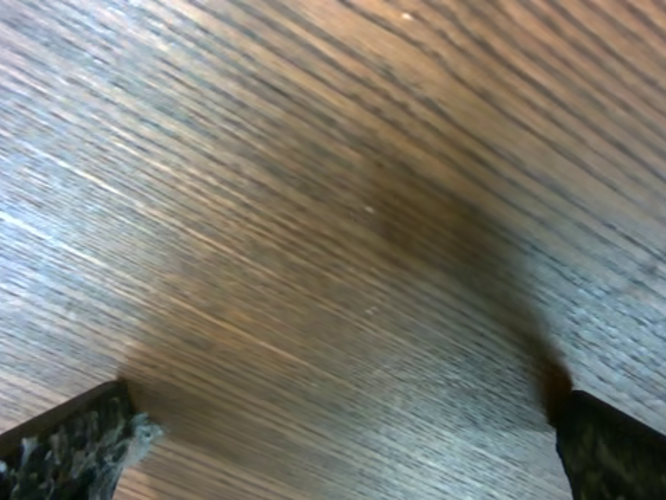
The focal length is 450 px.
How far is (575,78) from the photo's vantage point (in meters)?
0.073

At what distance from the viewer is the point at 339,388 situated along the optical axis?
9.6 centimetres

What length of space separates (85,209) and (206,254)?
0.075 ft

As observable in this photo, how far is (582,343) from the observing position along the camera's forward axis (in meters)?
0.090

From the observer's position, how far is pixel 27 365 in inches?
3.78

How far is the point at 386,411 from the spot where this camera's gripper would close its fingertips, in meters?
0.009

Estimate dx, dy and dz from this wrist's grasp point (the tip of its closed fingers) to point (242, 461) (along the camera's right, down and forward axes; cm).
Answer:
(-2.4, 1.4, 0.8)

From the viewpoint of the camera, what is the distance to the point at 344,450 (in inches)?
3.99

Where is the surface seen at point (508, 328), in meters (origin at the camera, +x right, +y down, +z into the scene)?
(0.036, 0.016, 0.089)

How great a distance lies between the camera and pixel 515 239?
8.3cm

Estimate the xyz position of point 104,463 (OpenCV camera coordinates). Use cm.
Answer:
(-4.4, 4.1, 8.8)

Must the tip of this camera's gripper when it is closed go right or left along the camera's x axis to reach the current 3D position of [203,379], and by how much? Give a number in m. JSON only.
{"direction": "left", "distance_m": 0.030}

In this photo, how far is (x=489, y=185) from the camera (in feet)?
0.261

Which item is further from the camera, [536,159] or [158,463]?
[158,463]

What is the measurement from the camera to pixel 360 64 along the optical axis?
0.073 m

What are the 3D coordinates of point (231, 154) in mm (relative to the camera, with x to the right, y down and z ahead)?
(-18, -17, 79)

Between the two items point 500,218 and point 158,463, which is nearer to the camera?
point 500,218

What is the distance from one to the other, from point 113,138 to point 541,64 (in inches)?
2.89

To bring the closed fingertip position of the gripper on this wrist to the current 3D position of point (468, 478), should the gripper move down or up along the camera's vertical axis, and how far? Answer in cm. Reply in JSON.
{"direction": "down", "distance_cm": 2.0}

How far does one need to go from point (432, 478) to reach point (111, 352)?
0.251 ft

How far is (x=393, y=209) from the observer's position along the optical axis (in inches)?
3.21

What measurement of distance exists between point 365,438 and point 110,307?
61mm

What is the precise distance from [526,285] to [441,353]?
0.022m
